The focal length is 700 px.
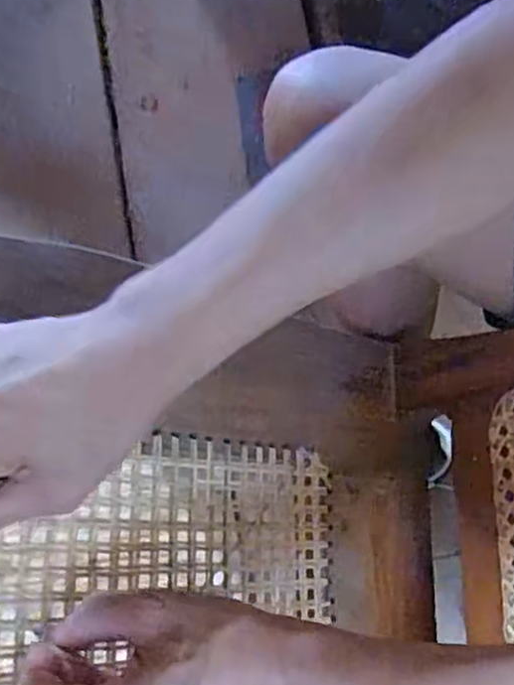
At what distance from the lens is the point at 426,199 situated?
0.995ft

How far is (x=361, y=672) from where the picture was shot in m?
0.305

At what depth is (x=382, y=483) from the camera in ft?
1.706

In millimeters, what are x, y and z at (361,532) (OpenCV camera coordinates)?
(77, 140, 498)

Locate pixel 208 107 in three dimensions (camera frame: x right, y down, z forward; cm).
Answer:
(-7.3, -36.2, 113.0)

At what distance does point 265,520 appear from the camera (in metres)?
0.454

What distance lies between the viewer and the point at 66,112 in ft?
3.570

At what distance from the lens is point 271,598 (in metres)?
0.441

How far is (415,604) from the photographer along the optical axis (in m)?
0.515

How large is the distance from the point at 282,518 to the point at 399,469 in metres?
0.119

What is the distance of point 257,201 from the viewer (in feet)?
1.025

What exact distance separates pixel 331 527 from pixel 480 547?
4.12 inches

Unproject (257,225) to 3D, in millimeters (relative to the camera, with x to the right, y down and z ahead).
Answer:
(1, -49, 306)

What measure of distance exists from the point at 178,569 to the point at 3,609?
0.102 meters

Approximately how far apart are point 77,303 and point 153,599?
6.75 inches

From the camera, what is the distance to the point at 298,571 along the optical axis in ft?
1.506

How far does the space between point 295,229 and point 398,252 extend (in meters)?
0.048
